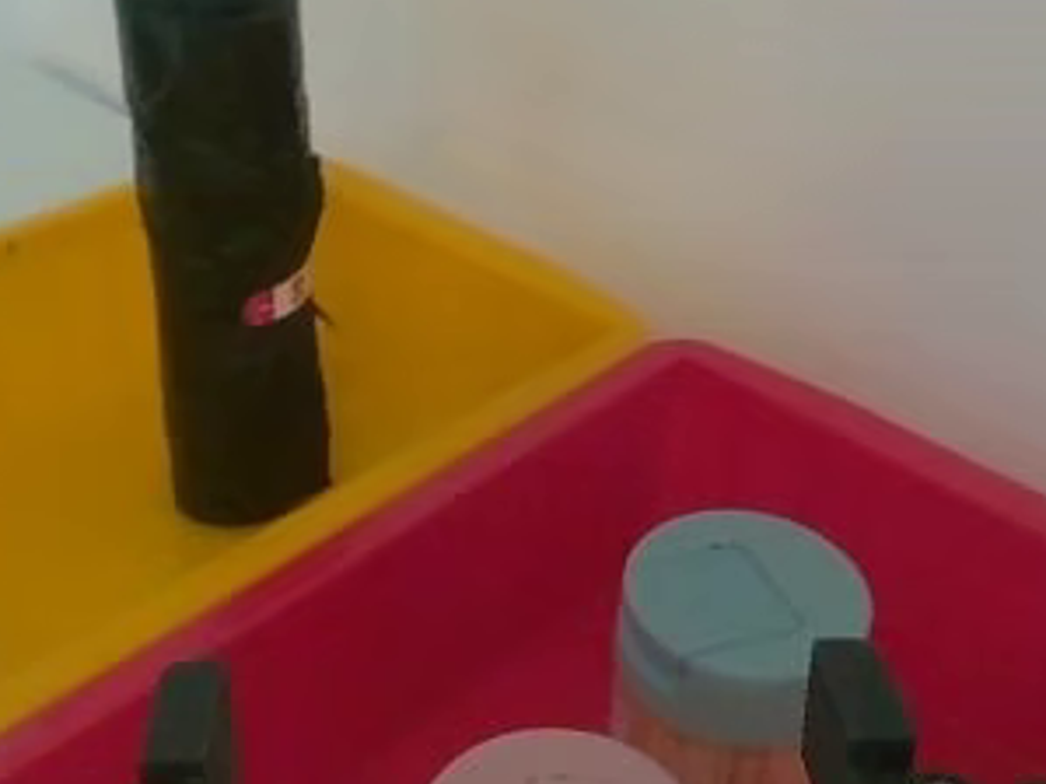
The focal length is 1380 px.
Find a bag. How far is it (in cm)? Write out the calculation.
Position in the image: (229, 243)
Endpoints: (149, 245), (319, 224)
Apparent size = √((319 - 149)² + (245 - 224)²) = 171 px
Actual size ≈ 4.4 cm
Depth = focal length · actual size / apparent size = 1380 · 4.4 / 171 = 35.5 cm
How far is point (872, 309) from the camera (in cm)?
38.2
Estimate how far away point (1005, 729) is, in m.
0.326
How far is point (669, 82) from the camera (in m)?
0.403
